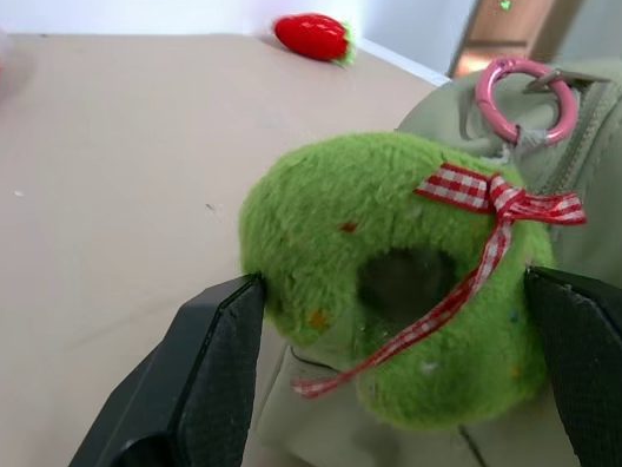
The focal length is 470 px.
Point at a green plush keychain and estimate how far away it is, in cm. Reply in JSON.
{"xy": [391, 243], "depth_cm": 10.0}
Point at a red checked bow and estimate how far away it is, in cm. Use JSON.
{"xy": [464, 189], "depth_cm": 9.6}
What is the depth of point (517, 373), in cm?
9.5
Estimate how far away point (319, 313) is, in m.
0.105
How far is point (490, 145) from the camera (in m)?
0.114
